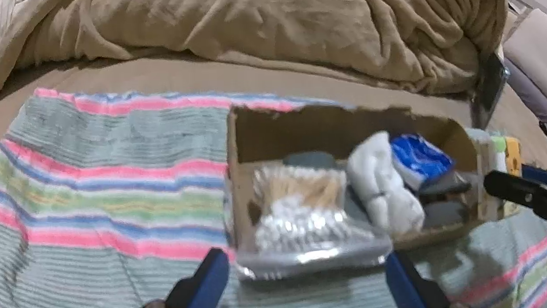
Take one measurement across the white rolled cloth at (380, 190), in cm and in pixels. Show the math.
True size ≈ 4.0 cm
Edges: (360, 200), (403, 179)
Size in pixels = √((403 - 360)² + (200 - 179)²) = 48 px
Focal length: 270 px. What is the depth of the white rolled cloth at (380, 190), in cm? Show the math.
Distance = focal length · true size / size in pixels = 270 · 4.0 / 48 = 22.5 cm
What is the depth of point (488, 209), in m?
0.169
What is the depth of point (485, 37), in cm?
47.5
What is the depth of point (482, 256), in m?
0.260
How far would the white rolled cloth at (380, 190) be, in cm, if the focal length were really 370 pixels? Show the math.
Distance = focal length · true size / size in pixels = 370 · 4.0 / 48 = 30.8 cm
